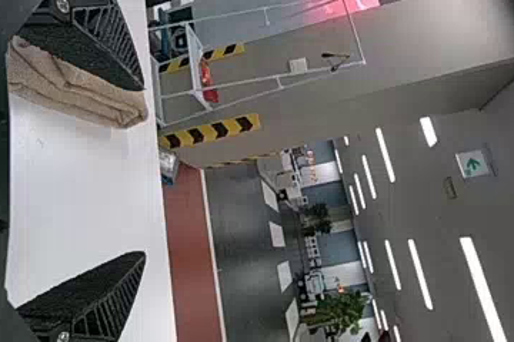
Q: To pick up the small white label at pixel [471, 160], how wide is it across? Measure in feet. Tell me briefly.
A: Maybe 0.8ft.
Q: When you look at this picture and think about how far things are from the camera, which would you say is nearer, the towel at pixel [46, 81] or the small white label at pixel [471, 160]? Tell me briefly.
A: Going with the towel.
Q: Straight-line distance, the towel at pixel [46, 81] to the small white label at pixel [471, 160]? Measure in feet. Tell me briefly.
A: My estimate is 10.7ft.
